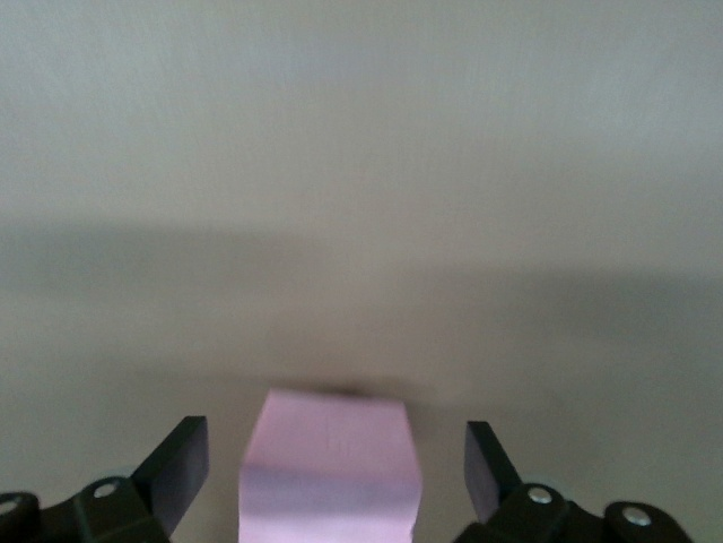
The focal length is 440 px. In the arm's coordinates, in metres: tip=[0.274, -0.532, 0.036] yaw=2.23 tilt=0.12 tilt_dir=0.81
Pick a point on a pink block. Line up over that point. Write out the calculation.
Pink block: pixel (330, 470)
Spot straight below the gripper: (337, 442)
Error right in the image ≈ -0.002 m
Error up in the image ≈ -0.001 m
Image right, in the arm's axes = (cos(yaw), sin(yaw)) = (cos(2.23), sin(2.23)) = (-0.612, 0.790)
Image up, in the arm's axes = (-sin(yaw), cos(yaw)) = (-0.790, -0.612)
Move = error right × image right + error up × image up = -0.002 × (-0.612, 0.790) + (-0.001) × (-0.790, -0.612) = (0.002, -0.001) m
Goal = tip + move = (0.274, -0.532) + (0.002, -0.001) = (0.276, -0.533) m
Distance to move = √(0.002² + (-0.001)²) = 0.002 m
Lined up before the move (within 0.02 m)? 0.002 < 0.02, so yes
